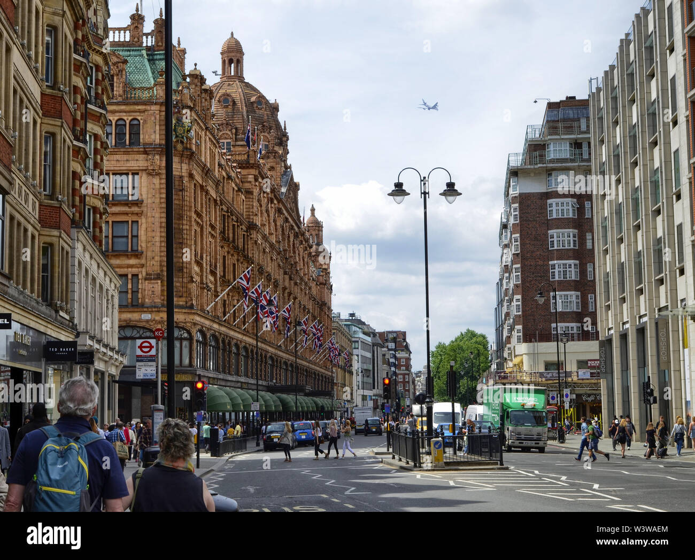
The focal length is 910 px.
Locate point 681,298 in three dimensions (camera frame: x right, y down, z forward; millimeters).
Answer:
(16718, 950, 45594)

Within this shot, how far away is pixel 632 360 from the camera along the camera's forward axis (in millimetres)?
55500

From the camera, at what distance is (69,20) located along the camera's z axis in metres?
32.0

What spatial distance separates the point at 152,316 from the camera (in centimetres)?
5859

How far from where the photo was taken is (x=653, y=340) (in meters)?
50.1

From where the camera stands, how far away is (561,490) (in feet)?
66.7

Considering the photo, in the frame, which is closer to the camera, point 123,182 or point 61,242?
point 61,242

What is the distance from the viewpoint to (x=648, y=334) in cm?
5022

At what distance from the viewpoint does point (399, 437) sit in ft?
110

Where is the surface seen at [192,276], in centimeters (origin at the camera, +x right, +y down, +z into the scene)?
(-1027, -23, 6022)

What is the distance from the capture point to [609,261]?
62.6 meters

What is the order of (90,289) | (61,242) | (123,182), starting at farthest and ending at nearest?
(123,182) → (90,289) → (61,242)

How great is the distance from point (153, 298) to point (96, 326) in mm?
19433

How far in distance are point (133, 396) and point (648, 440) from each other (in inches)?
1362

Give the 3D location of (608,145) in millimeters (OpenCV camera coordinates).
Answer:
(17925, -9284, 62625)

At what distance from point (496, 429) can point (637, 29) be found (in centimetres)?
2949

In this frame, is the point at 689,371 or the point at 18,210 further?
the point at 689,371

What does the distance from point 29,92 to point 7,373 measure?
841 centimetres

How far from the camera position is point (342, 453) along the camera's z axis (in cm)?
4478

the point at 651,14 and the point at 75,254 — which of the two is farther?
the point at 651,14

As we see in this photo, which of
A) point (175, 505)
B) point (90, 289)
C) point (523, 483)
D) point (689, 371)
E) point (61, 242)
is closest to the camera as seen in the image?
point (175, 505)

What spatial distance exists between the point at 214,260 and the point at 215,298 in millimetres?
2891

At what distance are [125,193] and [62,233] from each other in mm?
29060
